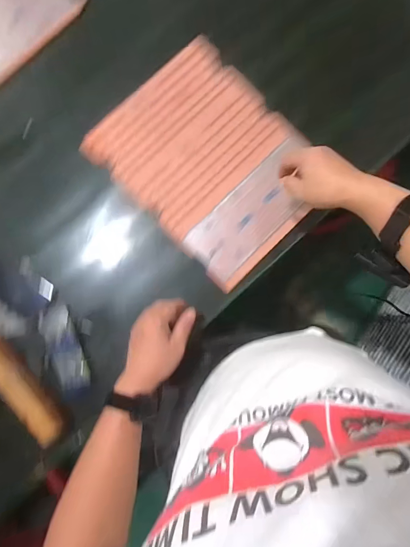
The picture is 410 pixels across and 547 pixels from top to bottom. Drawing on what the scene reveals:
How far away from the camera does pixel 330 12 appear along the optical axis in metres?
0.964

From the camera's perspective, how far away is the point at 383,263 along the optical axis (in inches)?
16.06

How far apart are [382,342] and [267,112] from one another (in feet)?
2.565

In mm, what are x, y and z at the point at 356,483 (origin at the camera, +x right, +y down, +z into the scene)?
(96, 134, 215)

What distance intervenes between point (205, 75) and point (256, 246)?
327 millimetres

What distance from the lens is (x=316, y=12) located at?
0.979 m

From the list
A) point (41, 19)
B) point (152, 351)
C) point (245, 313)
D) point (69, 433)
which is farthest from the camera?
point (245, 313)

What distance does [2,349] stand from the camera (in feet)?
1.852

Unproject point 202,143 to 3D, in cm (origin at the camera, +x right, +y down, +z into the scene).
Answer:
(-0.5, -23.6, 61.4)

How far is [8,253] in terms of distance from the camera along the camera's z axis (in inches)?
23.67

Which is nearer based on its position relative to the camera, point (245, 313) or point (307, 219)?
point (307, 219)

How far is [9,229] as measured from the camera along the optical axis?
1.983 ft

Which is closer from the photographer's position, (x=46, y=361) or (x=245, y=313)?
(x=46, y=361)

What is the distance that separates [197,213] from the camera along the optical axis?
0.600 meters

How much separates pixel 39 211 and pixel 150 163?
0.220 metres

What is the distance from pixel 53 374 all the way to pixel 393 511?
522mm

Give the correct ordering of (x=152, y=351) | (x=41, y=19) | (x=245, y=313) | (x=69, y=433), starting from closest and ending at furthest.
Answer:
1. (x=152, y=351)
2. (x=69, y=433)
3. (x=41, y=19)
4. (x=245, y=313)

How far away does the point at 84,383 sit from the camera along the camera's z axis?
563 mm

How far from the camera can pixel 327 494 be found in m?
0.215

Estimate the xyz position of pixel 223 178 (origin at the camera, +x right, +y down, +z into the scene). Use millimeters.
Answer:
(33, -170, 607)

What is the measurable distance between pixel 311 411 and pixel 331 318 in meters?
1.011

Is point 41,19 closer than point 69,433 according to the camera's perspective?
No

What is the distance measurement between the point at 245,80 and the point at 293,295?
824 millimetres
